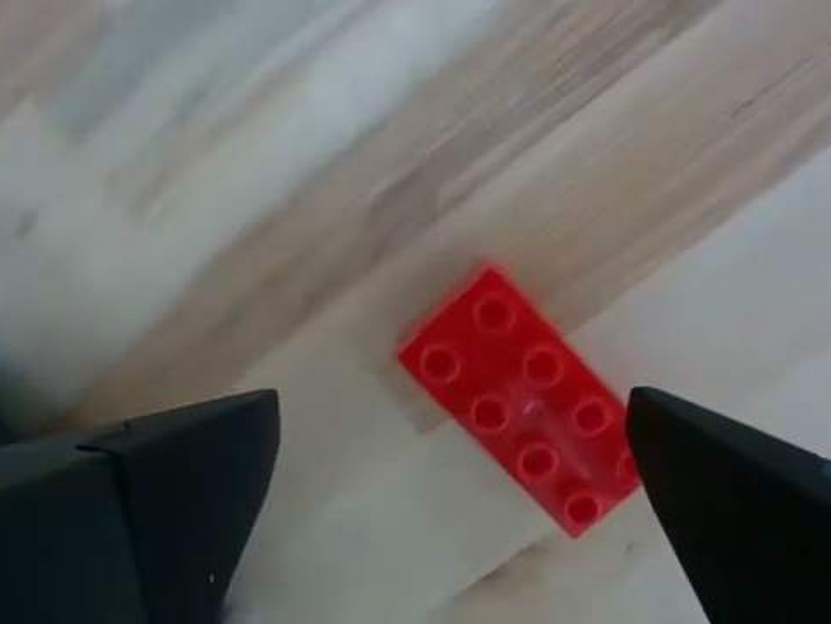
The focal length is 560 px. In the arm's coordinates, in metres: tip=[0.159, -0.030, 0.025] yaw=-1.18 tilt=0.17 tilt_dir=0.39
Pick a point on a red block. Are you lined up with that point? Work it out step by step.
Red block: at (489, 356)
Spot straight below the gripper: (447, 380)
Error right in the picture ≈ 0.009 m
Error up in the picture ≈ 0.007 m
Picture right, in the arm's axes = (cos(yaw), sin(yaw)) = (cos(-1.18), sin(-1.18)) = (0.381, -0.925)
Picture up, in the arm's axes = (-sin(yaw), cos(yaw)) = (0.925, 0.381)
Move = error right · picture right + error up · picture up = 0.009 · (0.381, -0.925) + 0.007 · (0.925, 0.381) = (0.010, -0.006) m
New position = tip + move = (0.159, -0.030) + (0.010, -0.006) = (0.169, -0.036) m
Distance to move = √(0.010² + (-0.006)²) = 0.012 m
Lined up (within 0.02 m)? 0.012 < 0.02, so yes
